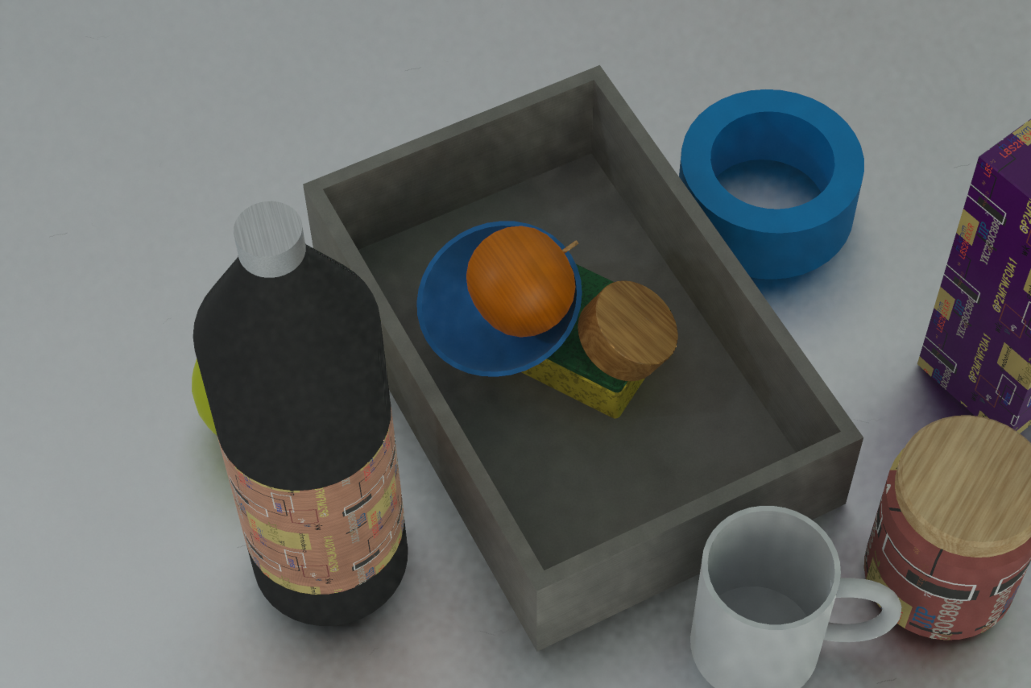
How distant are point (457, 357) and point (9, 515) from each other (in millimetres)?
273

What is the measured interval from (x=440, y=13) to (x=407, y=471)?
14.06 inches

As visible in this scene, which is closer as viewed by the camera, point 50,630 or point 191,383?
point 50,630

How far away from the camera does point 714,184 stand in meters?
1.207

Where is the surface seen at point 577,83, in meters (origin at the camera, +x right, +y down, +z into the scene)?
(0.038, -0.160, 1.217)

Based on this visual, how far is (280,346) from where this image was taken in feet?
2.923

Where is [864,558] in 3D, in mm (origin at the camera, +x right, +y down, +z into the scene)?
(196, 120, 1112)

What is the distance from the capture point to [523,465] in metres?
1.153

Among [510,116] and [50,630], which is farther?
[510,116]

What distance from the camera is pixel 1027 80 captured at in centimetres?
131.2

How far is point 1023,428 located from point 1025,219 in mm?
184

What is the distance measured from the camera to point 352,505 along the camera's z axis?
0.999 meters

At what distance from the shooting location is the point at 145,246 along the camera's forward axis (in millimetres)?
1245

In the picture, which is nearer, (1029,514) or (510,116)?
(1029,514)

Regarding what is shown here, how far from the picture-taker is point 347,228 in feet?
3.988

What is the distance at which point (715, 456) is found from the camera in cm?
115.5

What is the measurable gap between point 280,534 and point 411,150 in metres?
0.281
